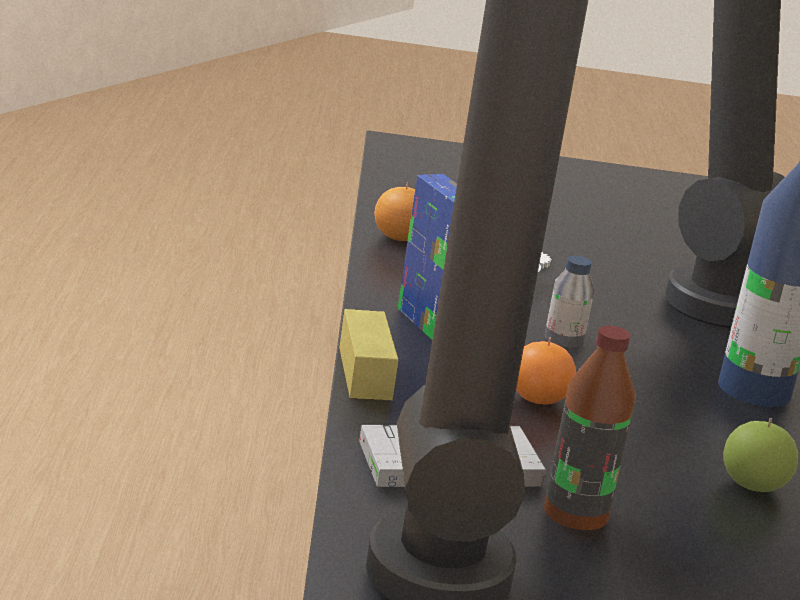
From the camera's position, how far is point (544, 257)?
2.03m

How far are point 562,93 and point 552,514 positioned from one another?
0.48 meters

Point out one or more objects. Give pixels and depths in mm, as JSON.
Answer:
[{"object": "bottle", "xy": [592, 436], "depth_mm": 1346}]

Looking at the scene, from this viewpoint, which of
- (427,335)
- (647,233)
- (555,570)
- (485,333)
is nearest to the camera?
(485,333)

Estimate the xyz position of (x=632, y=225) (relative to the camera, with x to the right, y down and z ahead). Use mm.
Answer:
(361, -116, 2227)

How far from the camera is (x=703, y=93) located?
19.711ft

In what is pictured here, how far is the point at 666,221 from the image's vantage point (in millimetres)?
2267

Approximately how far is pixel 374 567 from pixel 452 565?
0.224 feet

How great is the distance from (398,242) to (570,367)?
49.5 centimetres

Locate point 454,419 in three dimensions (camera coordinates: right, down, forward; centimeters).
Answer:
(4.5, 9.8, 117.8)

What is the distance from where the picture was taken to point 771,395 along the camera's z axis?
1.69 metres

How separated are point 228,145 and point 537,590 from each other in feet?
11.14

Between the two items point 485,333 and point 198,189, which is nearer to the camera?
point 485,333

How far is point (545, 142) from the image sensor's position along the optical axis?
108.8 cm

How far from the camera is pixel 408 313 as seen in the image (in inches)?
70.36

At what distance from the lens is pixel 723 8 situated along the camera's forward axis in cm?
182.9

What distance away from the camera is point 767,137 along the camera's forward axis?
1.85 m
